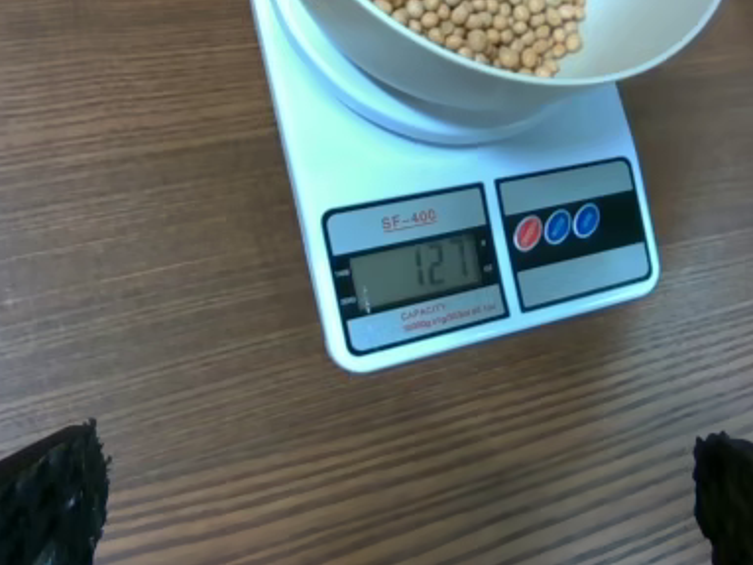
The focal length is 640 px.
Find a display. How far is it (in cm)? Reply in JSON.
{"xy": [404, 274], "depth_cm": 24.6}
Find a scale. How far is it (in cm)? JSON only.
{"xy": [478, 237], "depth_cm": 25.7}
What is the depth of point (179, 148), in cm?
24.9
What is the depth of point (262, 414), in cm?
23.9
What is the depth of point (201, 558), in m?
0.224
